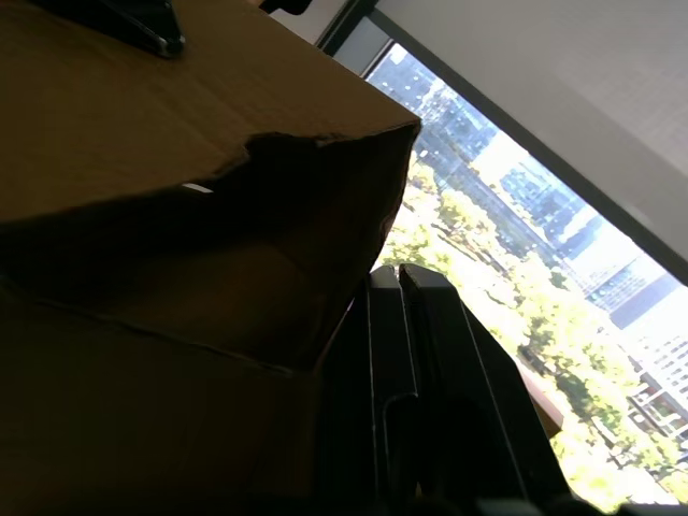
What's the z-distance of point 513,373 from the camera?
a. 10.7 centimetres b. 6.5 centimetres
b.
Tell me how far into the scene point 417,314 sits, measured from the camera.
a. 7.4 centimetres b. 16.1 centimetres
a.
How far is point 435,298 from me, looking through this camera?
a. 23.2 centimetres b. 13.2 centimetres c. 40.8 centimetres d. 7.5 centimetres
d.
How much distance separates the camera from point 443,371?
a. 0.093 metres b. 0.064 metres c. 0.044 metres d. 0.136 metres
b.
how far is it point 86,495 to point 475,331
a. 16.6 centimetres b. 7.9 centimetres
b.
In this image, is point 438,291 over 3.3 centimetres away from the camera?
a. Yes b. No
a.
